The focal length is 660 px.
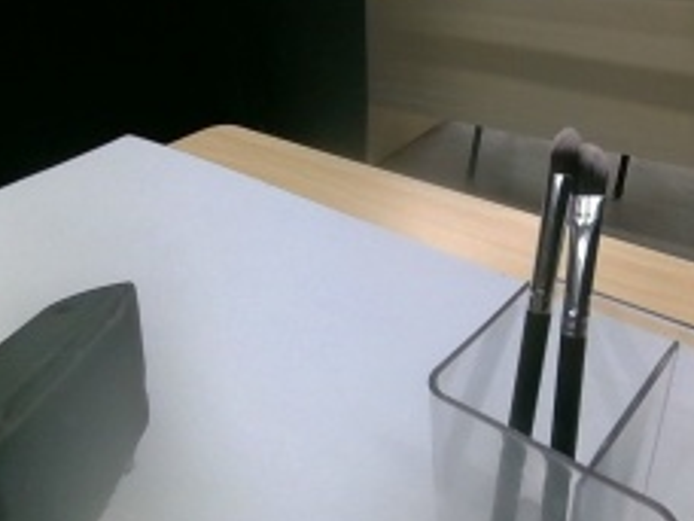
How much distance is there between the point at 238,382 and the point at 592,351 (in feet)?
0.595

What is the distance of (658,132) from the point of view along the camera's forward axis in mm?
1332

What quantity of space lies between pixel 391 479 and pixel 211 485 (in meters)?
0.073

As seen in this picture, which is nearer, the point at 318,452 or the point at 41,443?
the point at 41,443

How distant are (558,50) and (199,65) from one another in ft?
2.538

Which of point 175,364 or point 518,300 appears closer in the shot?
point 518,300

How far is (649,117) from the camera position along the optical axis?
1331 mm

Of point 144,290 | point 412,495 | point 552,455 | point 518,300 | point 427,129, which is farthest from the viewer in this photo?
point 427,129

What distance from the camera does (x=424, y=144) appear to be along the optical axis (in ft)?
7.072

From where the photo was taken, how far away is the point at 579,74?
138.6cm

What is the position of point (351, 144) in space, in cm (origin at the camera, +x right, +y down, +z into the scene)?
(1.1, -24.7, 142.1)

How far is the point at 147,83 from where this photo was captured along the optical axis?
99.9cm

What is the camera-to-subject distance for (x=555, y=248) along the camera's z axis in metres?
0.187

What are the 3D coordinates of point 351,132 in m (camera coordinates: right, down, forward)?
(0.011, -0.271, 1.406)

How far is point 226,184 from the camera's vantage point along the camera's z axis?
0.501 metres

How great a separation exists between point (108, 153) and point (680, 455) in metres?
0.513

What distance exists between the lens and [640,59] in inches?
50.76
